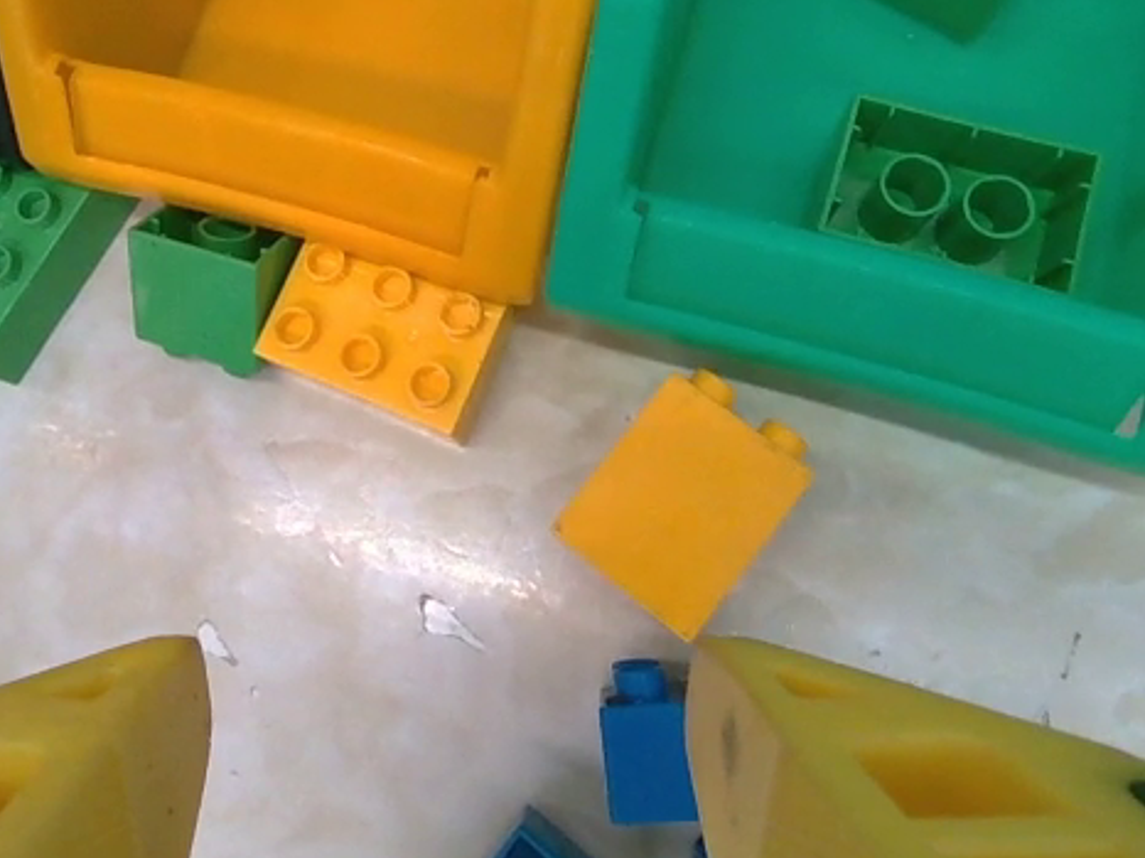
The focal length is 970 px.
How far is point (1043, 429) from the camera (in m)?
0.17
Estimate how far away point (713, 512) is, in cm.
17.5
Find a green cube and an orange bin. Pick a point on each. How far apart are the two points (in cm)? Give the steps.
Green cube: at (210, 274), depth ≈ 20.6 cm
Orange bin: at (281, 20), depth ≈ 24.7 cm
Gap across the image ≈ 6.7 cm
Depth gap = 24.7 - 20.6 = 4.1 cm
Total distance = √(gap across the image² + depth gap²) = √(6.7² + 4.1²) = 7.9 cm
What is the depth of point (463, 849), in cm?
19.6
